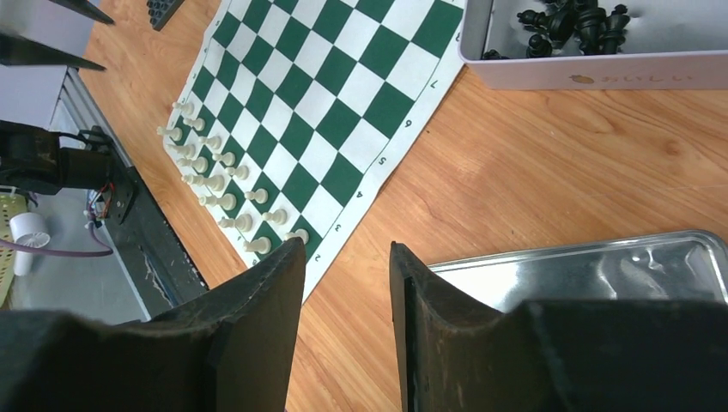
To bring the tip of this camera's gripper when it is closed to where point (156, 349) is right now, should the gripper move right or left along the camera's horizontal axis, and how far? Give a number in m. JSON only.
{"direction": "left", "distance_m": 0.019}

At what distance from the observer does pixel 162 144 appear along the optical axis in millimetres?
521

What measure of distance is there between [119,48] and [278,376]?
0.708 metres

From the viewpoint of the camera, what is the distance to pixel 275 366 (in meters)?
0.100

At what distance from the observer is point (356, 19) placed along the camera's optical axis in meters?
0.336

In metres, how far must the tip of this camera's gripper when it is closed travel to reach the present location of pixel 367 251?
0.172

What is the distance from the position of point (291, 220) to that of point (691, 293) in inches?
11.94

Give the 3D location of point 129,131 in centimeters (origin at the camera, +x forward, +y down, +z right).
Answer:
(57.8, -11.4, -36.6)

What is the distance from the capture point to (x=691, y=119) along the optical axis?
0.204 metres

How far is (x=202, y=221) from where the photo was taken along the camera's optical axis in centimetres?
45.7

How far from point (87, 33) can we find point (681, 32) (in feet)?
2.965

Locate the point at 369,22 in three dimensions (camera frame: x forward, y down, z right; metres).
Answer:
(0.327, -0.162, 0.008)

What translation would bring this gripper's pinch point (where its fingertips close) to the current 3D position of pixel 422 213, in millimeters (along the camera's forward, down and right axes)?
(142, -11, 55)

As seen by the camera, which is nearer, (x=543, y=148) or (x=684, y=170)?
(x=684, y=170)

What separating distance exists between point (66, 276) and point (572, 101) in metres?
0.845

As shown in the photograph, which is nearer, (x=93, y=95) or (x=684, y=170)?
(x=684, y=170)

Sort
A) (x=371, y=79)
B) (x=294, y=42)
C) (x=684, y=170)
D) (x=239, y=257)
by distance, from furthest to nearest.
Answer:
(x=239, y=257) → (x=294, y=42) → (x=371, y=79) → (x=684, y=170)

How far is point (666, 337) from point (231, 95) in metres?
0.462

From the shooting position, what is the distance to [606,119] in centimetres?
22.6

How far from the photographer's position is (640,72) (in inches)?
7.62

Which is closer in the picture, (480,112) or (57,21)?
(480,112)

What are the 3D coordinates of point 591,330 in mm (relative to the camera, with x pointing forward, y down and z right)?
(32, 11, 20)

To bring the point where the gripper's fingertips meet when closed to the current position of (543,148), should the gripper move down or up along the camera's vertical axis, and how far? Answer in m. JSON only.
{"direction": "up", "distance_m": 0.055}

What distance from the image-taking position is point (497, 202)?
260 millimetres

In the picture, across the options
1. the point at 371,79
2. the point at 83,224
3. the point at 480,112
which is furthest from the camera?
the point at 83,224

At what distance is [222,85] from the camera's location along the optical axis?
0.445 m
